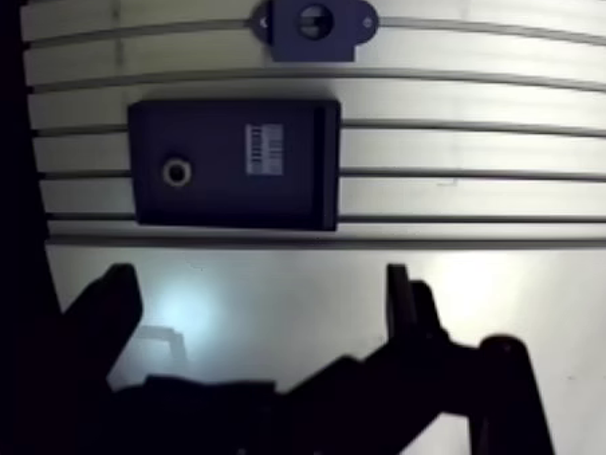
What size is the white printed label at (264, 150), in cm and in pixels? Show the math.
Real size ≈ 5.1 cm
Endpoints: (264, 124), (264, 175)
Size in the image = 175 - 124 = 51 px
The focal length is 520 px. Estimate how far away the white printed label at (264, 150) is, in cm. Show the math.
Depth = focal length · real size / size in the image = 520 · 5.1 / 51 = 52.0 cm
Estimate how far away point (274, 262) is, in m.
0.543
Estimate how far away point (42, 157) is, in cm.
50.4
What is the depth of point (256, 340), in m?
0.579
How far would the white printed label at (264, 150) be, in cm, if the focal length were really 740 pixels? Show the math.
Depth = focal length · real size / size in the image = 740 · 5.1 / 51 = 74.0 cm
